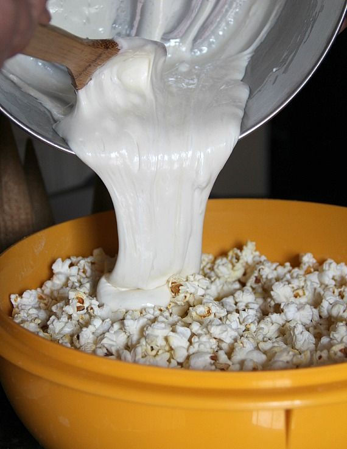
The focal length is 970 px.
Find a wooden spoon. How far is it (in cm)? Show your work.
Position in the image: (71, 52)
Edges: (30, 42), (106, 60)
Apparent size = √((106 − 30)² + (60 − 42)²) = 78 px
True size ≈ 7.5 cm
Depth = focal length × true size ÷ apparent size = 970 × 7.5 ÷ 78 = 93.3 cm
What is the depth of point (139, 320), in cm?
97.5
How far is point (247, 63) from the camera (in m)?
1.103
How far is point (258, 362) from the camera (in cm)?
90.1
